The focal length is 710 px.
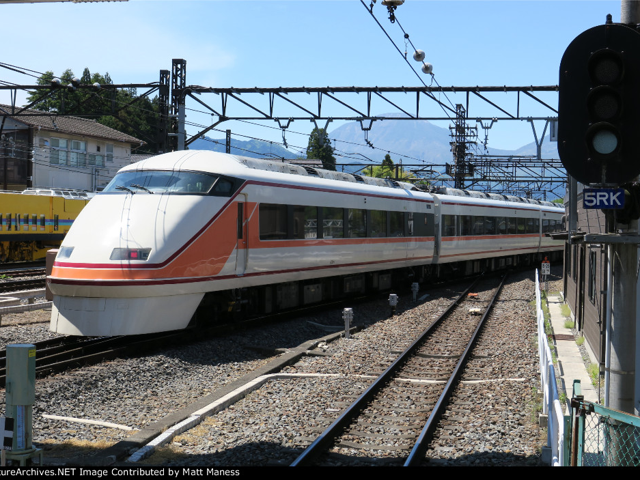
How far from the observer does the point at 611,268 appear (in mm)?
4573

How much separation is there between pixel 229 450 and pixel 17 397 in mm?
2034

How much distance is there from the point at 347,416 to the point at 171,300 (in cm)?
439

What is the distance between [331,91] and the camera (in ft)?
67.0

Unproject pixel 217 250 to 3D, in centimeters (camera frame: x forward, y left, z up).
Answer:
(1216, 176, -19)

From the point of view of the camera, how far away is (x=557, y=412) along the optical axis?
497cm

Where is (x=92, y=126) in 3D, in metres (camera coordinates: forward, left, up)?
(51.48, 16.53, 8.24)

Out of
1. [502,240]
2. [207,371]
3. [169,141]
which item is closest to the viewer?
[207,371]

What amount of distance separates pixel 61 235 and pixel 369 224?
19.0 meters

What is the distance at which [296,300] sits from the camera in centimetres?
1595

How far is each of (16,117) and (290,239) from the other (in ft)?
113

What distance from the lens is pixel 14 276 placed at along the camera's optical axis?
23130mm

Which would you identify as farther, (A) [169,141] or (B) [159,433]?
(A) [169,141]

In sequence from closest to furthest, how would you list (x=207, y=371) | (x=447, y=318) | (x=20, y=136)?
(x=207, y=371) → (x=447, y=318) → (x=20, y=136)

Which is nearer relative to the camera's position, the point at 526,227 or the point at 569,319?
the point at 569,319

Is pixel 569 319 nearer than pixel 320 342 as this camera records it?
No

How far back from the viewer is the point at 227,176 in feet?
41.2

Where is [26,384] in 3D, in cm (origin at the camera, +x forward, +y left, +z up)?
(621, 257, -126)

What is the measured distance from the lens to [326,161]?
6831 centimetres

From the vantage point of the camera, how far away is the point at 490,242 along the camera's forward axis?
2847 cm

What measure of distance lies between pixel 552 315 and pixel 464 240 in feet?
25.4

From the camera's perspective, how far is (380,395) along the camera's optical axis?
368 inches

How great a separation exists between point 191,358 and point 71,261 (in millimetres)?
2372
